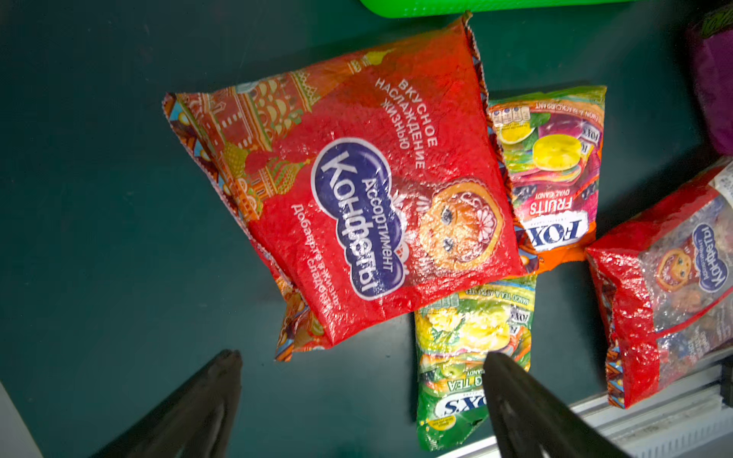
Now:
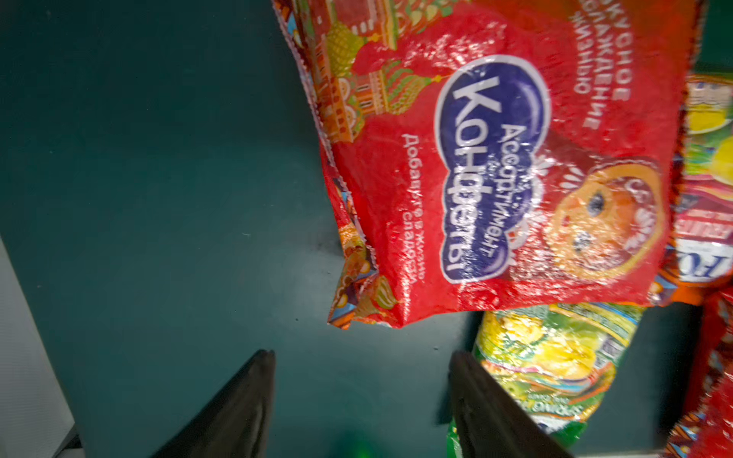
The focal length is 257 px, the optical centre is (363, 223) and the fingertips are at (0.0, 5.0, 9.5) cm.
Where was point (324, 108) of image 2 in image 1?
[235, 198]
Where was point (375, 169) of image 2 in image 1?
[279, 234]
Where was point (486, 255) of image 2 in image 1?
[389, 271]
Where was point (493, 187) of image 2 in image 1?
[373, 222]
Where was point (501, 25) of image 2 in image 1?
[336, 120]
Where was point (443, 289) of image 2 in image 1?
[362, 307]
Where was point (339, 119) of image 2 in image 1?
[246, 205]
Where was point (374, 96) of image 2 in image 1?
[265, 185]
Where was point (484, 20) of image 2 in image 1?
[324, 120]
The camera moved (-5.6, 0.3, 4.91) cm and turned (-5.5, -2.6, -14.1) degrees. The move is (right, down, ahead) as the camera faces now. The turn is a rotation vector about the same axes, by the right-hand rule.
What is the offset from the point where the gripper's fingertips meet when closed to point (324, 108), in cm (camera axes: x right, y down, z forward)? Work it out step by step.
Match in image 1: (235, 198)
Lens distortion: small
With the camera's turn undone = (235, 198) rotated by (5.5, 2.6, 14.1) degrees = (260, 145)
Disparity in x = 260 − 324 = -64 px
Pixels from centre = 260 − 363 = -103 px
Depth = (focal length × move right − pixels from centre × move ahead) ÷ disparity = (257 × (-5.6) − (-103) × 4.91) ÷ (-64) = (-1439.2 − (-505.73)) ÷ (-64) = -933.47 ÷ (-64) = 14.6 cm
Right of the camera ≈ -2.2 cm
Down from the camera ≈ -6.2 cm
From the fingertips = (right, down, depth) − fingertips = (-2.2, -6.2, 14.6) − (0.0, 5.0, 9.5) = (-2.2, -11.2, 5.1) cm
Is that point where the fingertips would close? no
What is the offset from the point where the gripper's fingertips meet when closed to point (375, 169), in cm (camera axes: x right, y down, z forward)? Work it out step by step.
Match in image 1: (279, 234)
Lens distortion: small
With the camera's turn undone = (279, 234) rotated by (5.5, 2.6, 14.1) degrees = (294, 190)
Disparity in x = 294 − 375 = -81 px
Pixels from centre = 294 − 363 = -69 px
Depth = (focal length × move right − pixels from centre × move ahead) ÷ disparity = (257 × (-5.6) − (-69) × 4.91) ÷ (-81) = (-1439.2 − (-338.79)) ÷ (-81) = -1100.41 ÷ (-81) = 13.6 cm
Right of the camera ≈ 0.7 cm
Down from the camera ≈ -2.7 cm
From the fingertips = (right, down, depth) − fingertips = (0.7, -2.7, 13.6) − (0.0, 5.0, 9.5) = (0.7, -7.7, 4.1) cm
Is that point where the fingertips would close? no
